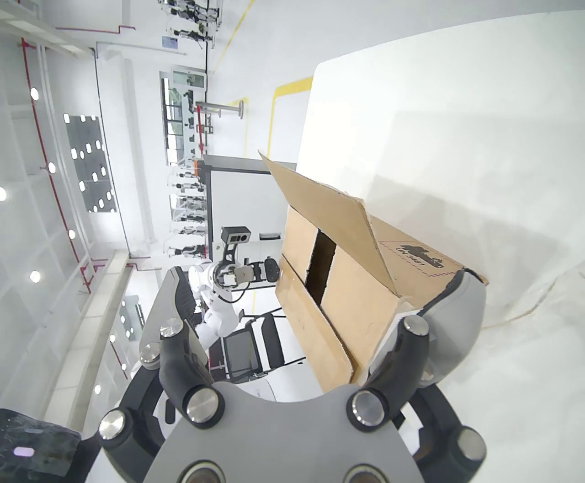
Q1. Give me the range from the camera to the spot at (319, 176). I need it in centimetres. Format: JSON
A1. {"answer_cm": 65.0}

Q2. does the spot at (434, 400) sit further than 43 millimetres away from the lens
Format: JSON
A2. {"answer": true}

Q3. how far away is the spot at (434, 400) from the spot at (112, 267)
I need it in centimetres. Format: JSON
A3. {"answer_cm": 703.3}

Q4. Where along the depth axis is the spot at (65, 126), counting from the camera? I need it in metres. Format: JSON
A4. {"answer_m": 4.076}

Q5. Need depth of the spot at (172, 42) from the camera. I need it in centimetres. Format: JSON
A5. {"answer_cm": 396.0}

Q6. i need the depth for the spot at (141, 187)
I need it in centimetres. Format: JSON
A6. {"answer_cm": 510.0}

